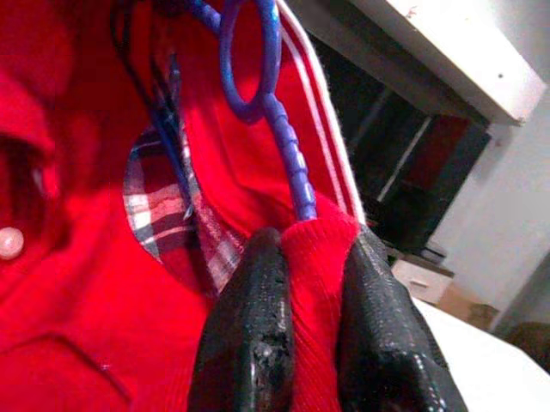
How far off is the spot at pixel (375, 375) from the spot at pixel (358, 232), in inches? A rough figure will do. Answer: 1 inch.
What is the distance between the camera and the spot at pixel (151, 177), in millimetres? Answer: 176 millimetres.
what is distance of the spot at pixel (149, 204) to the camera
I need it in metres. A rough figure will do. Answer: 0.17 metres.
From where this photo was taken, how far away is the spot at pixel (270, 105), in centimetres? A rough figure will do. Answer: 10 centimetres.
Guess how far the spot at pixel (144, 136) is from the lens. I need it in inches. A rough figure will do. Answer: 7 inches.
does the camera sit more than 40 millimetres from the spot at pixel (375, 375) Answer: Yes.
